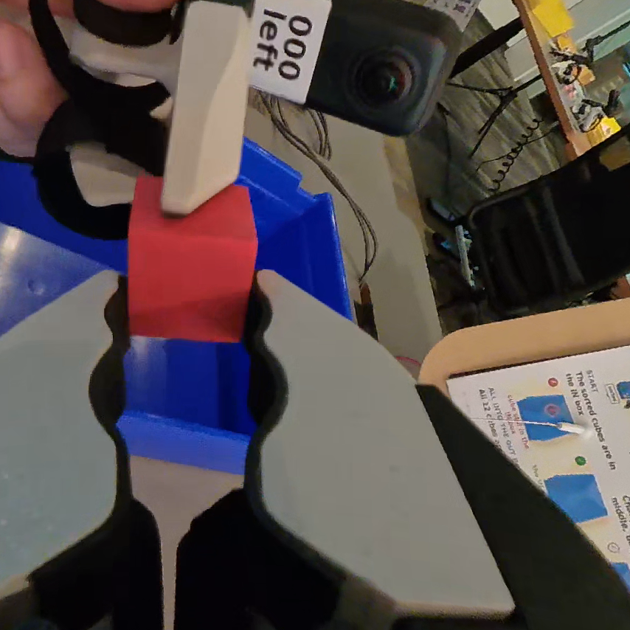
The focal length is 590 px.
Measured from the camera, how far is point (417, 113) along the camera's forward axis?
0.790 feet

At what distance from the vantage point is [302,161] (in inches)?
27.15

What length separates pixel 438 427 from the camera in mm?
92

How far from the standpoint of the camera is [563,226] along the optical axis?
7.233ft

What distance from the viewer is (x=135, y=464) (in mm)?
357

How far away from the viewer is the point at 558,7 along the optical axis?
3259 mm

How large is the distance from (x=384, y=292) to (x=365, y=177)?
223 mm

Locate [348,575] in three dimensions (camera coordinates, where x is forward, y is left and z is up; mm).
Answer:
(68, -3, -29)

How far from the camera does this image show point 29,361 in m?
0.090

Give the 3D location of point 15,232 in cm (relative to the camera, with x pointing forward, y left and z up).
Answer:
(34.3, 19.0, 5.2)

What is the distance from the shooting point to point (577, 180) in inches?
87.14

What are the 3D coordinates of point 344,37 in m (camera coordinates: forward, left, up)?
(0.228, -0.008, 0.103)

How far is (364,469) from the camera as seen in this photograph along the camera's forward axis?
82 mm
